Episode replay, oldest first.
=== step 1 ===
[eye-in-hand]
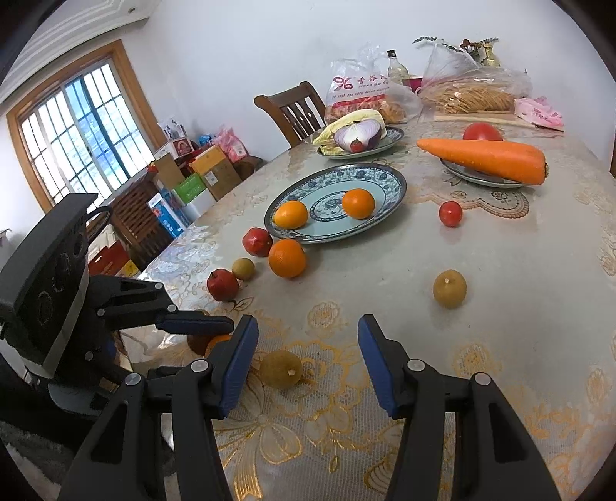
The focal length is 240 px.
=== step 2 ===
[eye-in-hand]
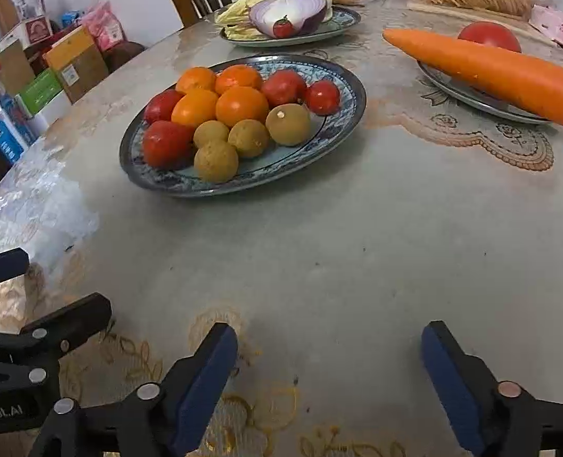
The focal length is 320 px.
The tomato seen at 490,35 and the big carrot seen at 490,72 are 0.070 m apart.
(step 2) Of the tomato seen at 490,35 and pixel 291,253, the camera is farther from the tomato seen at 490,35.
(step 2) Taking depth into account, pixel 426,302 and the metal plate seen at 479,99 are 0.173 m apart.
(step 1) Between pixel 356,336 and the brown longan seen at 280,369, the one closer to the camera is the brown longan seen at 280,369.
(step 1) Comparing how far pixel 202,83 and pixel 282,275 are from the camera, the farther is pixel 202,83.
